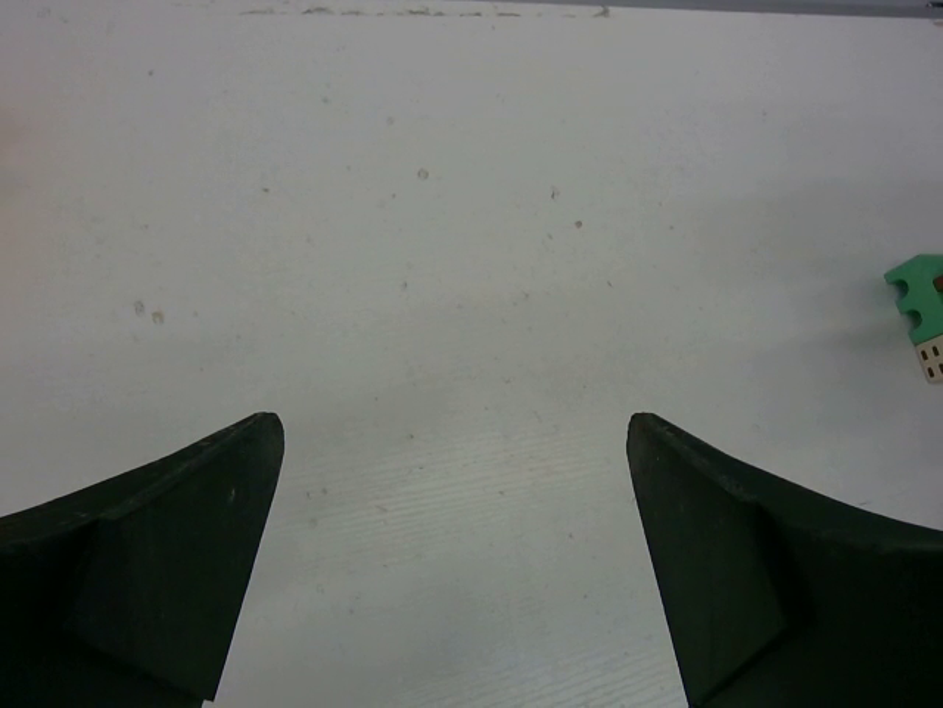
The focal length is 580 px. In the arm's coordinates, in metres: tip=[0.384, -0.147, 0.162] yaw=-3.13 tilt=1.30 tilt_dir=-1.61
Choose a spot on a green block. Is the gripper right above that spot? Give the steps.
Green block: at (921, 301)
Going straight down, the gripper lands at: (400, 543)
Offset right in the picture: about 0.367 m
Offset up in the picture: about 0.177 m
Picture right, in the arm's axes = (cos(yaw), sin(yaw)) = (cos(-3.13), sin(-3.13)) = (-1.000, -0.012)
Picture up, in the arm's axes = (-sin(yaw), cos(yaw)) = (0.012, -1.000)
Move = offset right * picture right + offset up * picture up = 0.367 * (-1.000, -0.012) + 0.177 * (0.012, -1.000) = (-0.365, -0.181) m
New position = tip + move = (0.384, -0.147) + (-0.365, -0.181) = (0.019, -0.328) m
Distance to move = sqrt((-0.365)^2 + (-0.181)^2) = 0.407 m
Lined up (within 0.02 m)? 0.407 >= 0.02, so no
